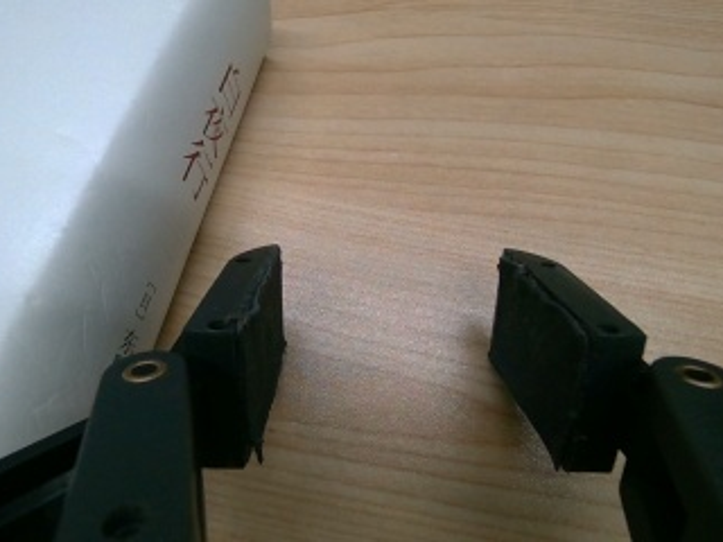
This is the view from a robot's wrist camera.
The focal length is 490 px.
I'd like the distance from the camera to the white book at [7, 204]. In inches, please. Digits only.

3.1

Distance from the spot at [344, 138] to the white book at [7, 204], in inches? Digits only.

3.4

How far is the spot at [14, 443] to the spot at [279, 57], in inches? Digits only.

5.2

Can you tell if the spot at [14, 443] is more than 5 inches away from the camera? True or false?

false

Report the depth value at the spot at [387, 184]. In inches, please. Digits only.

5.2

